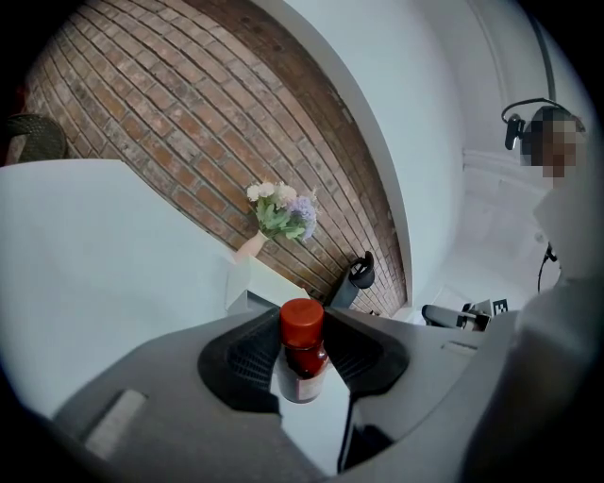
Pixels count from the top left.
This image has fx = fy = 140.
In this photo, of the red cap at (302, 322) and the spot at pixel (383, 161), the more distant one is the spot at pixel (383, 161).
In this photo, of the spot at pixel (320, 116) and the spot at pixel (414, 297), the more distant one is the spot at pixel (414, 297).
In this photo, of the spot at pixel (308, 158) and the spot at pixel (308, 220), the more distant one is the spot at pixel (308, 158).
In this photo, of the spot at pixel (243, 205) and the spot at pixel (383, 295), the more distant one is the spot at pixel (383, 295).
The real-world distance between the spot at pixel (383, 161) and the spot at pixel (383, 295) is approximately 131.0 cm.
